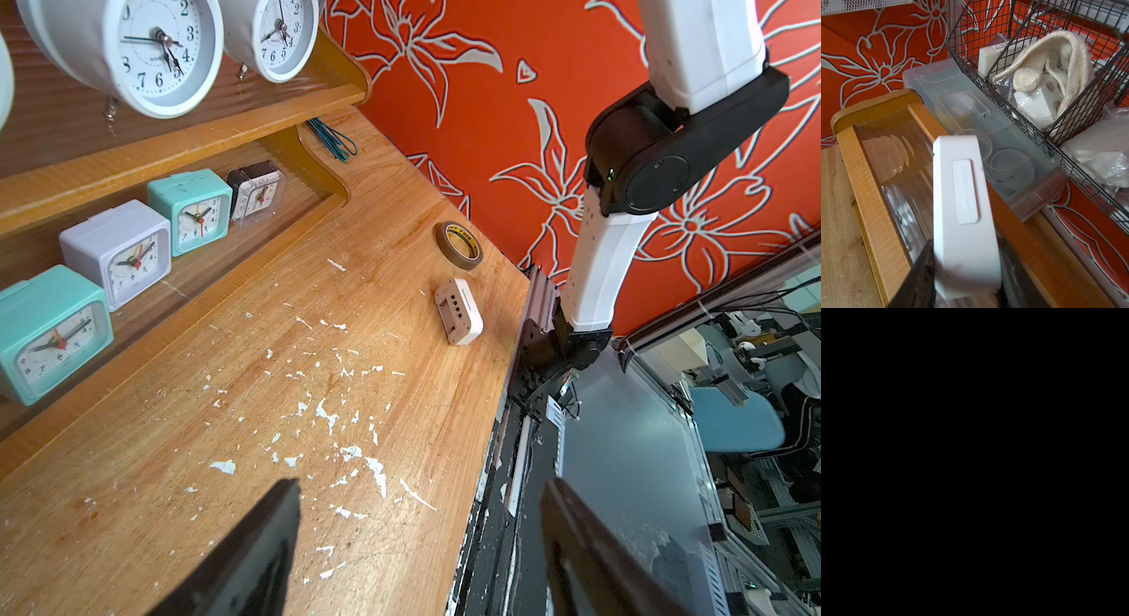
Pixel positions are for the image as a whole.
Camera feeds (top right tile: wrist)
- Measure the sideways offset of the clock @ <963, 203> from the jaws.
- Estimate: 0.2 cm to the left.
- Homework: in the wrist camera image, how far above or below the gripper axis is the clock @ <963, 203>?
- Approximately 2.4 cm up.
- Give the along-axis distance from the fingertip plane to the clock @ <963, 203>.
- Approx. 0.7 cm.
